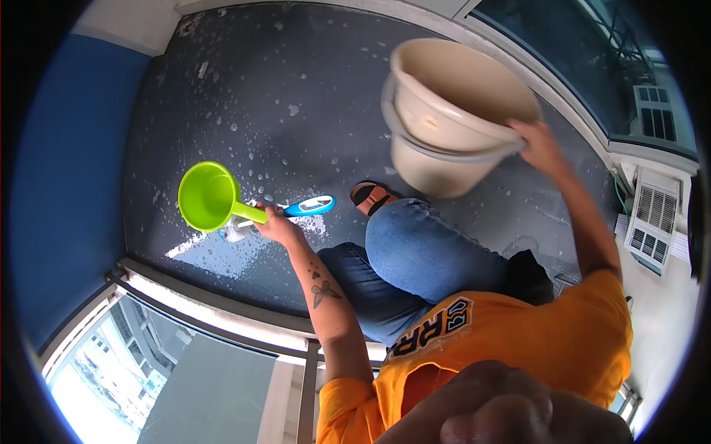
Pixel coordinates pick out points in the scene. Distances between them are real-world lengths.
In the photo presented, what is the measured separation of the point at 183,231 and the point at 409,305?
33.52 inches

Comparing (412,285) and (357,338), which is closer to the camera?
(412,285)

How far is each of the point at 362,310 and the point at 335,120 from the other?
1.788 ft

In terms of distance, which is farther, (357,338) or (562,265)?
(562,265)

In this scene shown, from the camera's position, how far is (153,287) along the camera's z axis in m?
0.64

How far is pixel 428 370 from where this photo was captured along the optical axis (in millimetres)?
184

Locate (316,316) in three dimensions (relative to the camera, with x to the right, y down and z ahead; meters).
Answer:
(-0.076, 0.165, 0.398)

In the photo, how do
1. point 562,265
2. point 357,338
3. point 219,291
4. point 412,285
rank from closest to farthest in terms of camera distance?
point 412,285 → point 357,338 → point 219,291 → point 562,265

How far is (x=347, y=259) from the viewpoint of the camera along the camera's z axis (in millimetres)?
482

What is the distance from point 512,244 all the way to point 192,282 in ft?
4.59

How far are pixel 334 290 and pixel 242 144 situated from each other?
0.56 m

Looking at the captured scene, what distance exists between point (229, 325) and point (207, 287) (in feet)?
0.78

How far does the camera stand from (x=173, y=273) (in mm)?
769

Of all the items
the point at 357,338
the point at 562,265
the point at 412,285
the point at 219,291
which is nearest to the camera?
the point at 412,285

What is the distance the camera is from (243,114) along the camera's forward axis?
2.023 ft

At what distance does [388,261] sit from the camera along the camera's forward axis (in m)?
0.29

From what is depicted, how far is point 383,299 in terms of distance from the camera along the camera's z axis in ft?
1.53

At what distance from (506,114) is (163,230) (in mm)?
1232

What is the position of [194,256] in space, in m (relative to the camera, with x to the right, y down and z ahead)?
(-0.656, 0.118, 0.742)

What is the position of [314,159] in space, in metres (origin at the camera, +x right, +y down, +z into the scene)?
(-0.135, -0.214, 0.680)

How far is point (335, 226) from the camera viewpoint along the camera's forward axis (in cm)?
74.0

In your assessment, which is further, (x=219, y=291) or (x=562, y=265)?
(x=562, y=265)

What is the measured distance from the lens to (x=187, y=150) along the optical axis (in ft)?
2.05
